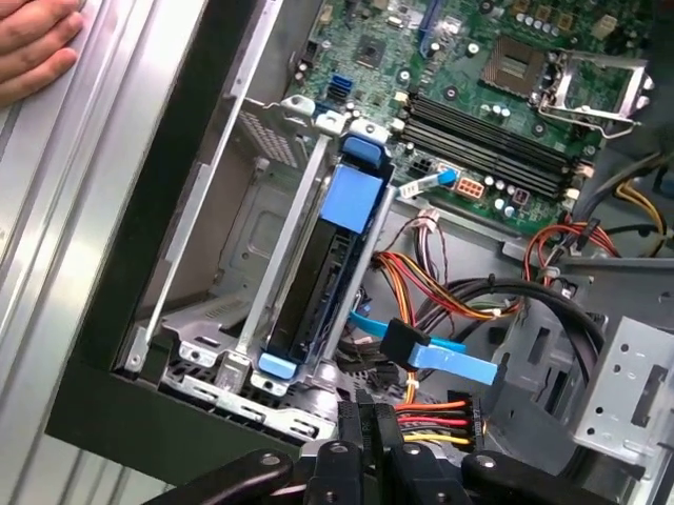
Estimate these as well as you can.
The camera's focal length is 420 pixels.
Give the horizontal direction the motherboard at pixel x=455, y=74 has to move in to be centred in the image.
left
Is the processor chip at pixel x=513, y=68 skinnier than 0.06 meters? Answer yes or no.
Yes
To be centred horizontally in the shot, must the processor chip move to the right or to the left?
left
